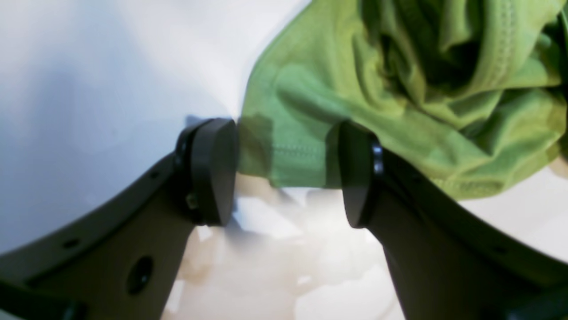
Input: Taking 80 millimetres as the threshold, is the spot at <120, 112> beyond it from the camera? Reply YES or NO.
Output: YES
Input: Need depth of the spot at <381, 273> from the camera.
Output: 145 millimetres
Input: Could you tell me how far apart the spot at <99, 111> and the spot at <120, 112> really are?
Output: 9 millimetres
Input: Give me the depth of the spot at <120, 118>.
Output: 115 millimetres
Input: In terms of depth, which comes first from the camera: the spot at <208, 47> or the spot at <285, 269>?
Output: The spot at <208, 47>
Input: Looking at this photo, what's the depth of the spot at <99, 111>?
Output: 113 millimetres
